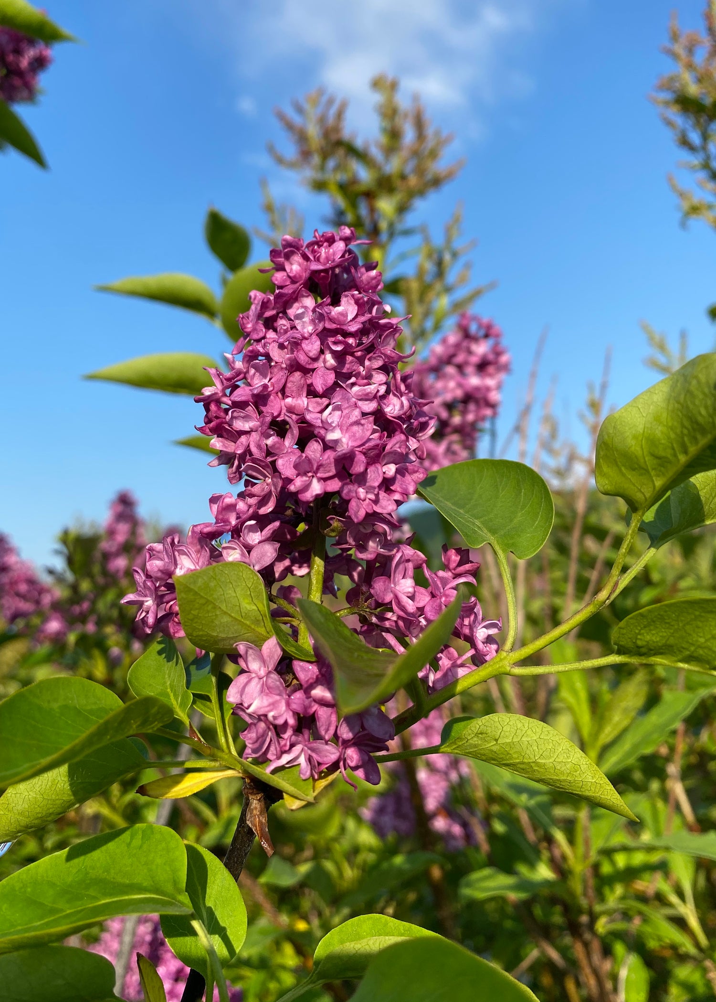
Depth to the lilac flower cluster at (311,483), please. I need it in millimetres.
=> Maybe 287 millimetres.
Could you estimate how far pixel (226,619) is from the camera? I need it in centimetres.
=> It's roughly 26.2 centimetres from the lens.
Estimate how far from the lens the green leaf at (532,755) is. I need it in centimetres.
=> 26.7 centimetres from the camera.
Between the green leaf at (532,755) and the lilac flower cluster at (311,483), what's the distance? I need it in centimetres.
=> Straight line: 10.8 centimetres.
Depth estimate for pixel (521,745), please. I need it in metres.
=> Estimated at 0.268 metres.
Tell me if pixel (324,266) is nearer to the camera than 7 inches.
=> No.
